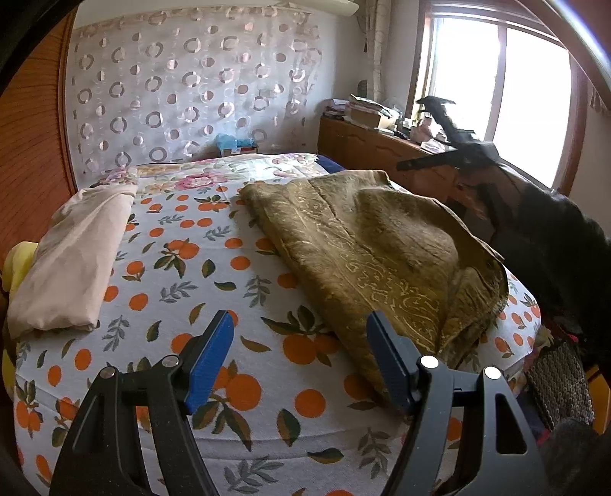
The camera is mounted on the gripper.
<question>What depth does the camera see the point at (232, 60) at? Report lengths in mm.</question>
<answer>1337 millimetres</answer>
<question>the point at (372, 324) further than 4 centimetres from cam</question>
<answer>Yep</answer>
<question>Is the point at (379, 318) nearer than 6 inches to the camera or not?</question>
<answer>Yep</answer>
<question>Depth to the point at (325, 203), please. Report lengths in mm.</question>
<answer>326 millimetres</answer>
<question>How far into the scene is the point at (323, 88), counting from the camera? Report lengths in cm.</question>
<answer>182.2 centimetres</answer>
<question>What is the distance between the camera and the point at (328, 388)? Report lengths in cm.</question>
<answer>14.5 centimetres</answer>
